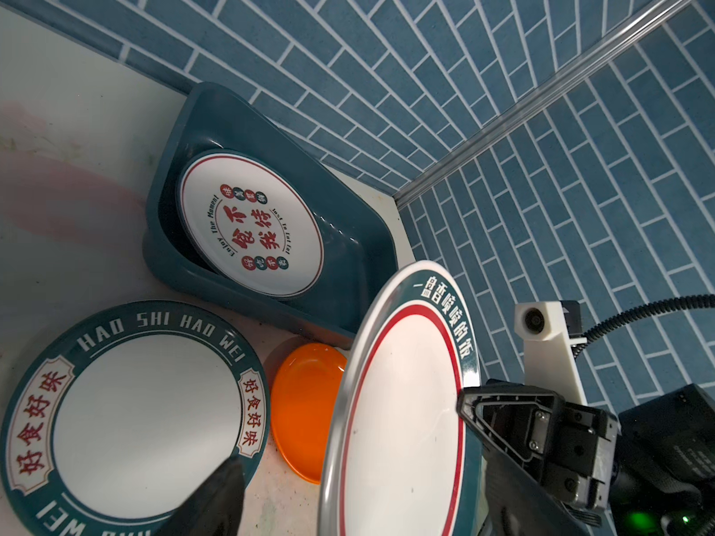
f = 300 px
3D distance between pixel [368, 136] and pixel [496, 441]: 58cm.
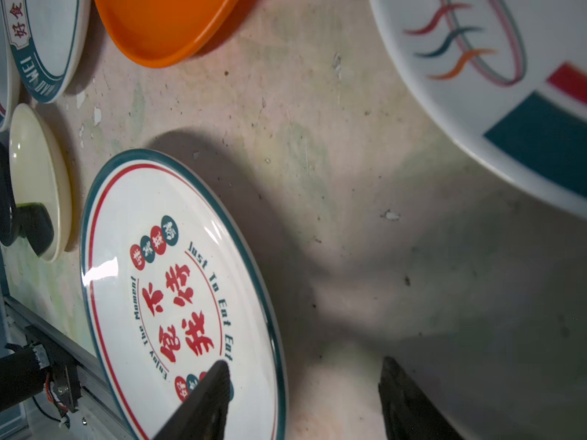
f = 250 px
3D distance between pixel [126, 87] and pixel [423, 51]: 20cm.
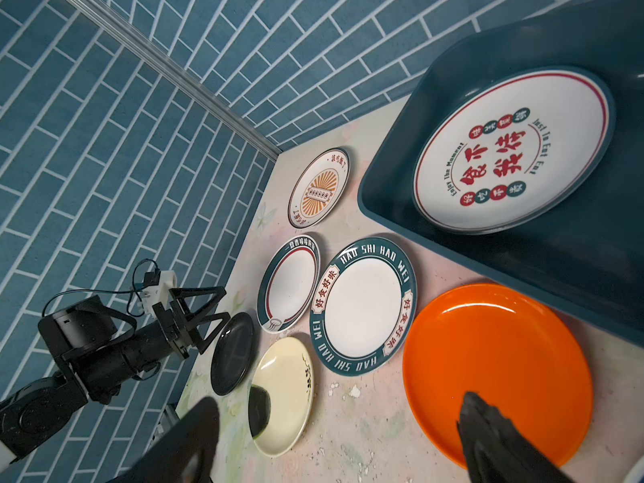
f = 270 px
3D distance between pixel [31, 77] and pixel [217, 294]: 57cm.
